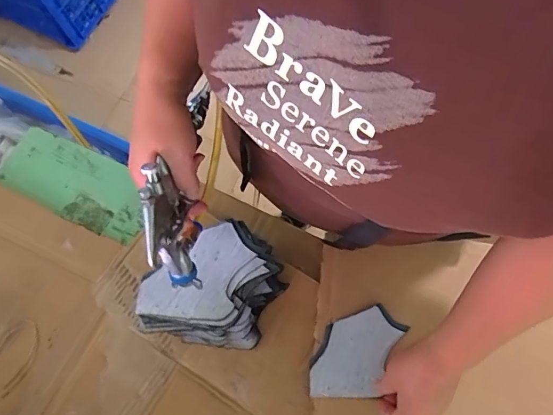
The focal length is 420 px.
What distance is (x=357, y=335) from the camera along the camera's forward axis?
535mm

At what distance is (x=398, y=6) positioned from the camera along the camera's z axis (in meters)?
0.20

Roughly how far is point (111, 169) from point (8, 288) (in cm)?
20.3

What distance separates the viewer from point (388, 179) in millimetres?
262

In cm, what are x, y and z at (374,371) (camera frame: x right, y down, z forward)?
(12.3, 20.6, 52.5)

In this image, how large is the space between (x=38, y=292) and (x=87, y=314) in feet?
0.24

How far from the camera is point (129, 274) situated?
0.58m

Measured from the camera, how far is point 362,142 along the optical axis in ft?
0.84

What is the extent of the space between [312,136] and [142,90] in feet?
0.63

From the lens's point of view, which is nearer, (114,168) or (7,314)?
(7,314)

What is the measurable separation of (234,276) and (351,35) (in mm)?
323

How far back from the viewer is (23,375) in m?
0.55

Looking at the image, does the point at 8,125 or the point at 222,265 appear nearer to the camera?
the point at 222,265

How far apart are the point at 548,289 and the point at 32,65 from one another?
171.2cm

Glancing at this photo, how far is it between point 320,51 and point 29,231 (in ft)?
1.76

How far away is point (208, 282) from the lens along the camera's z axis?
0.47 m

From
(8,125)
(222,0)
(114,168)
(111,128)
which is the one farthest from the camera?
(111,128)

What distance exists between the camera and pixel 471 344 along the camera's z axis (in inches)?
16.38

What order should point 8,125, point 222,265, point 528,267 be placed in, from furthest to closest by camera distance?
1. point 8,125
2. point 222,265
3. point 528,267

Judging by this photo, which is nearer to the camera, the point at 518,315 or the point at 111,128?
the point at 518,315

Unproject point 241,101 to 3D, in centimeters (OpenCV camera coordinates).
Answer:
(-2.4, -7.4, 29.9)

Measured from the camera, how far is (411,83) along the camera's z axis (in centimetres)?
22.5

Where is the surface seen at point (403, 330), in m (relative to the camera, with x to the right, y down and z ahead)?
(0.165, 0.160, 0.540)
